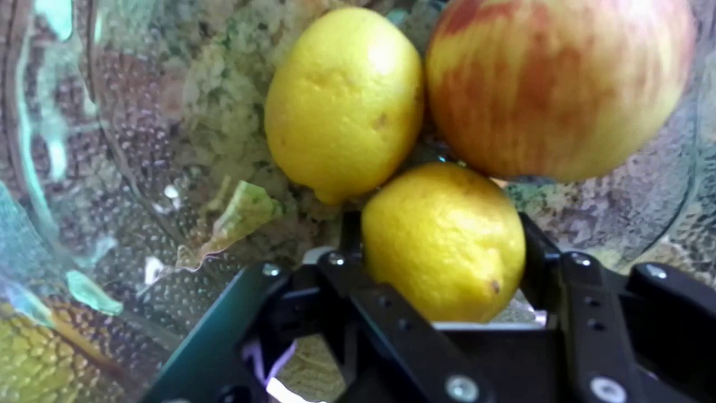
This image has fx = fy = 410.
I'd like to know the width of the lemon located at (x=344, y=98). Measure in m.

~0.053 meters

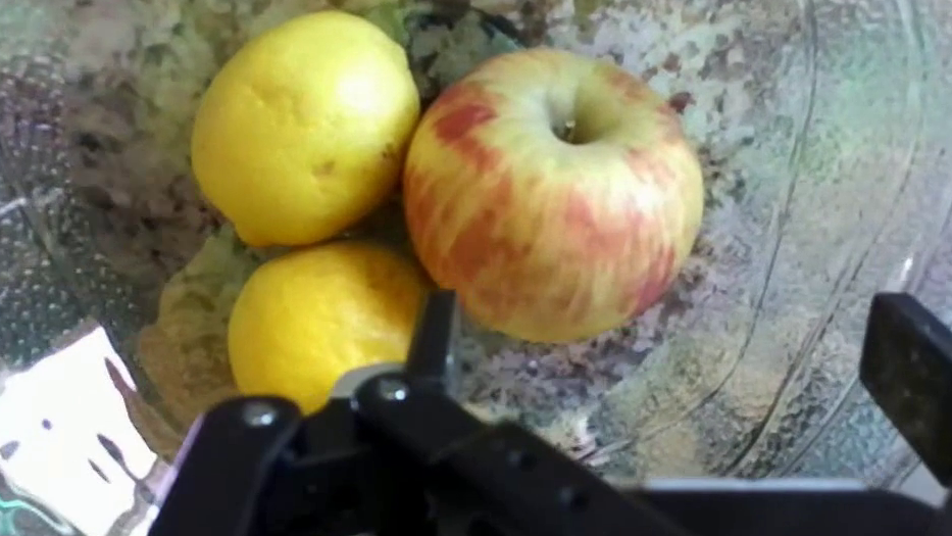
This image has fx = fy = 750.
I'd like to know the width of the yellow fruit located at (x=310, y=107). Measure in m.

~0.067 meters

